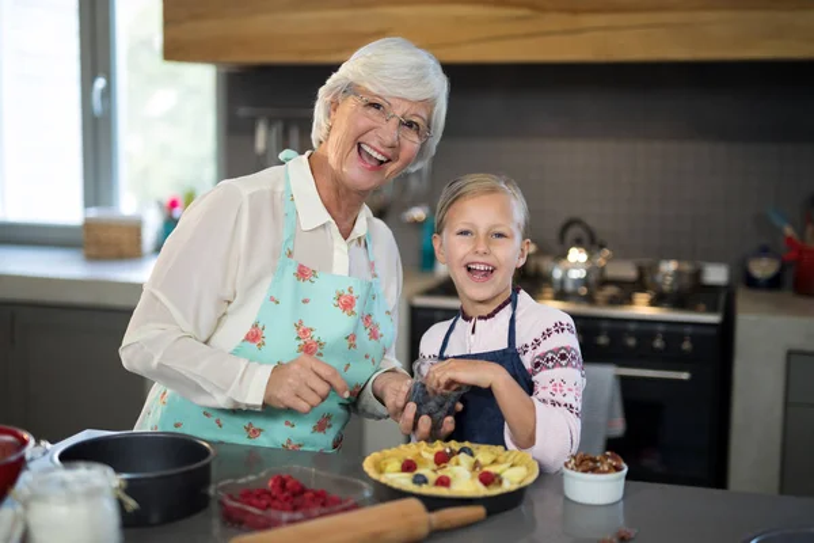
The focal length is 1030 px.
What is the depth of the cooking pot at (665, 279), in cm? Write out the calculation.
Endpoints: (639, 275), (700, 275)
Real span ≈ 19.6 cm
Span in the image = 700 - 639 = 61 px
Depth = focal length * real span / span in the image = 1030 * 19.6 / 61 = 331.0 cm
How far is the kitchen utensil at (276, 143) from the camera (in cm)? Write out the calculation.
Endpoints: (277, 120), (273, 166)
Real span ≈ 17.7 cm
Span in the image = sqrt((277 - 273)^2 + (166 - 120)^2) = 46 px
Depth = focal length * real span / span in the image = 1030 * 17.7 / 46 = 396.3 cm
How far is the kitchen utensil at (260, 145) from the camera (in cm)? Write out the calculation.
Endpoints: (262, 116), (260, 169)
Real span ≈ 20.2 cm
Span in the image = sqrt((262 - 260)^2 + (169 - 116)^2) = 53 px
Depth = focal length * real span / span in the image = 1030 * 20.2 / 53 = 392.6 cm
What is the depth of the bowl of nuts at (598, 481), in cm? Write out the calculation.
Endpoints: (562, 478), (625, 478)
Real span ≈ 9.0 cm
Span in the image = 625 - 562 = 63 px
Depth = focal length * real span / span in the image = 1030 * 9.0 / 63 = 147.1 cm
